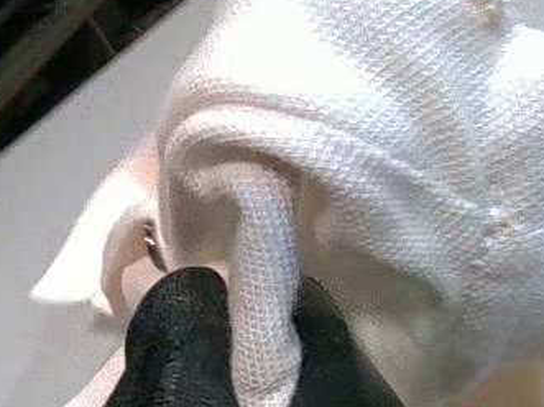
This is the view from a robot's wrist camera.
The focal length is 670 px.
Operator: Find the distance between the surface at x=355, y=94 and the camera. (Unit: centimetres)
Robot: I'd say 7.2 cm.
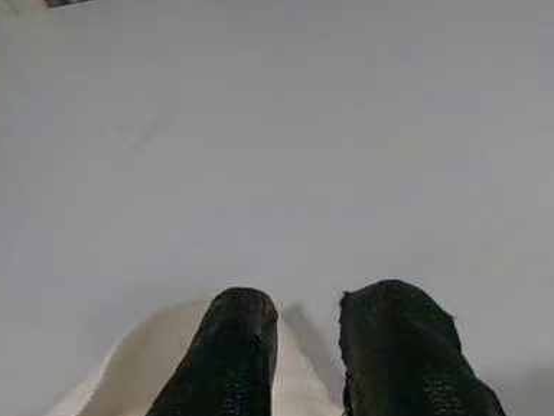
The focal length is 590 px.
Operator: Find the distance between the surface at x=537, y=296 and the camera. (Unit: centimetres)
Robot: I'd say 19.7 cm.
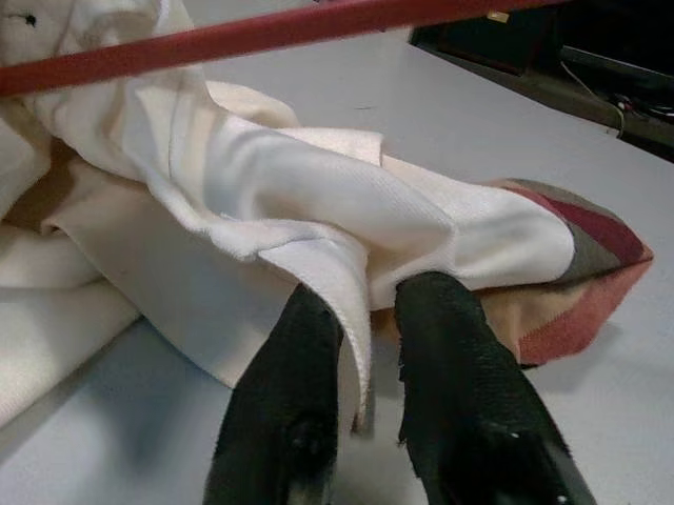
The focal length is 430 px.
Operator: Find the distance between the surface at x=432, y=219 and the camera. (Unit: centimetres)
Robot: I'd say 9.4 cm.
